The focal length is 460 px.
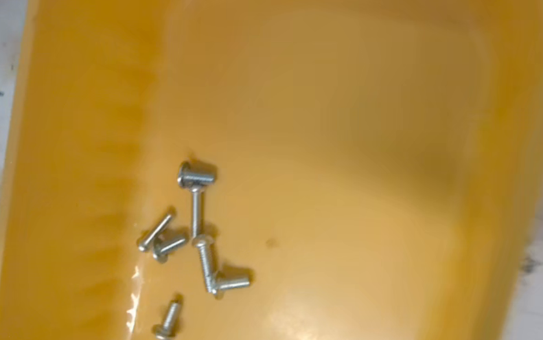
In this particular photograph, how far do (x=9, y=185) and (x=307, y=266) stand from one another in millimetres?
120

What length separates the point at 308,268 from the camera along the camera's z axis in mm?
195

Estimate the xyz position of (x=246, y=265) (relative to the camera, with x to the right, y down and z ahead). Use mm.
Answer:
(-11, 39, 208)

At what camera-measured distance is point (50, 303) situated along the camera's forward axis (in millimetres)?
207

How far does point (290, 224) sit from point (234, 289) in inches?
1.55

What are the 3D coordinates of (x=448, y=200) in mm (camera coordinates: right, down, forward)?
(66, 11, 170)

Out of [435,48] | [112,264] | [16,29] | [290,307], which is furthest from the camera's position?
[16,29]

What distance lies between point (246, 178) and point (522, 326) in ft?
0.396

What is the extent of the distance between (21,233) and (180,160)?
0.071 m

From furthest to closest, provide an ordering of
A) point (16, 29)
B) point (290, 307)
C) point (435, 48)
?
point (16, 29)
point (290, 307)
point (435, 48)

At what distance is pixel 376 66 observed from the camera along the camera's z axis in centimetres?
18.0

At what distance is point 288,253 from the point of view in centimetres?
19.9

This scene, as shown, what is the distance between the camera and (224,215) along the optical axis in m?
0.212

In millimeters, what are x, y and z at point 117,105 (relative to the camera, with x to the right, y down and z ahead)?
(-70, -28, 213)

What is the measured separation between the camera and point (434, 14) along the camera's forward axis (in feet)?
0.559

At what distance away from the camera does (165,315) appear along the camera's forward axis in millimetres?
226

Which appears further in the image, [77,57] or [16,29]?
[16,29]

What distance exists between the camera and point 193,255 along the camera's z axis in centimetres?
21.9

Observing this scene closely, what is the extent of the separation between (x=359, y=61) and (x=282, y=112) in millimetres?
38

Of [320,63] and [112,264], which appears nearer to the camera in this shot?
[320,63]

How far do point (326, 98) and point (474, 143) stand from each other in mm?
59

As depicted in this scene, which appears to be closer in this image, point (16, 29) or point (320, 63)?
point (320, 63)

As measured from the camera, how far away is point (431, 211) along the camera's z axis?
0.173 m
